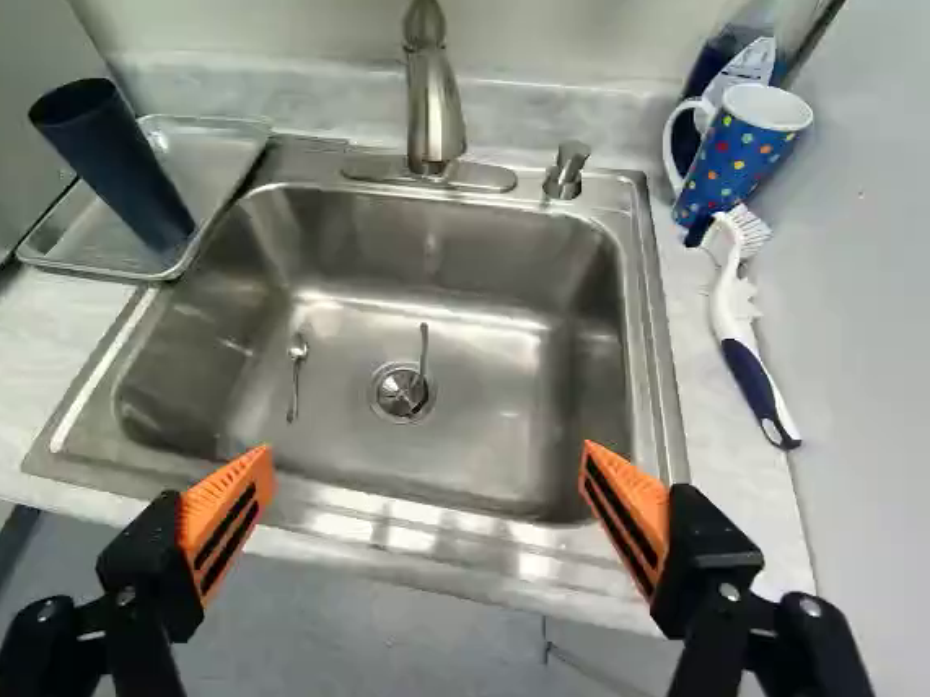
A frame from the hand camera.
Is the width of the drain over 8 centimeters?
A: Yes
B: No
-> A
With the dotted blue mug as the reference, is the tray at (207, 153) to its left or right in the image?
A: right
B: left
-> B
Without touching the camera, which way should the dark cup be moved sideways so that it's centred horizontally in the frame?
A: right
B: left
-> A
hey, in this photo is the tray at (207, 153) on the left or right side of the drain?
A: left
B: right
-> A
